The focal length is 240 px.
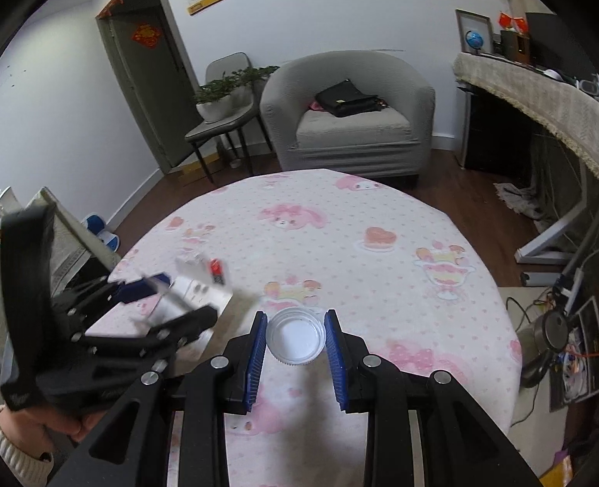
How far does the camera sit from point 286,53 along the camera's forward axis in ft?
3.642

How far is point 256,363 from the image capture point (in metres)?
0.086

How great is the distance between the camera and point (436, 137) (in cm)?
127.0

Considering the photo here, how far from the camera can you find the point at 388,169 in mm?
945

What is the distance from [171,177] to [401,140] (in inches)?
80.42

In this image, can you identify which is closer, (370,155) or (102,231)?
(370,155)

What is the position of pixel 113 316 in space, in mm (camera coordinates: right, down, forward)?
(-238, 90, 223)

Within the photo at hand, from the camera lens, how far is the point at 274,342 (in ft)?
0.409

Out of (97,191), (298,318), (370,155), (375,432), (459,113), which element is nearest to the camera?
(375,432)

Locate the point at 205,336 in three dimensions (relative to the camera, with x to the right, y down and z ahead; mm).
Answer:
(-72, 71, 162)

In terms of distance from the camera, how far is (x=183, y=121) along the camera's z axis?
7.101 feet

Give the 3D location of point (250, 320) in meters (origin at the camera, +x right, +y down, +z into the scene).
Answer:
(-0.041, 0.064, 0.187)

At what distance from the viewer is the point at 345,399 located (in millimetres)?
65

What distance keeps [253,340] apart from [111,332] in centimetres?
24.6

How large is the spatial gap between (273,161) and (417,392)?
1637mm

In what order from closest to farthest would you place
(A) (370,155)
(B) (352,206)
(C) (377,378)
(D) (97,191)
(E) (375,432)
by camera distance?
1. (E) (375,432)
2. (C) (377,378)
3. (B) (352,206)
4. (A) (370,155)
5. (D) (97,191)

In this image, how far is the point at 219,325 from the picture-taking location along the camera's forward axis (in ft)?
0.623

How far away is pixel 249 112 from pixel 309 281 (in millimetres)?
1309

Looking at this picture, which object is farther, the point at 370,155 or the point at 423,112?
the point at 370,155

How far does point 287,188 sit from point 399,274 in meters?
0.188

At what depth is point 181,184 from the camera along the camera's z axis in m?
1.779

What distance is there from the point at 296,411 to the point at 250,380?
0.282 ft

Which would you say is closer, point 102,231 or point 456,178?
point 456,178
